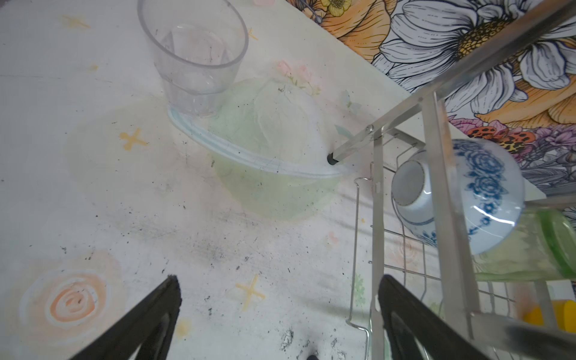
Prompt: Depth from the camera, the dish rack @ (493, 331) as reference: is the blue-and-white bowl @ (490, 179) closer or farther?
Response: farther

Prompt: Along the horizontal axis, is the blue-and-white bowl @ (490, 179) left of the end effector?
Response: Nope

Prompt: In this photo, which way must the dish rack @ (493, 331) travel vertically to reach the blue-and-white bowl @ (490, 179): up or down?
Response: up

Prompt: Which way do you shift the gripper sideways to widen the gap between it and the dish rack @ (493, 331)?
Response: left

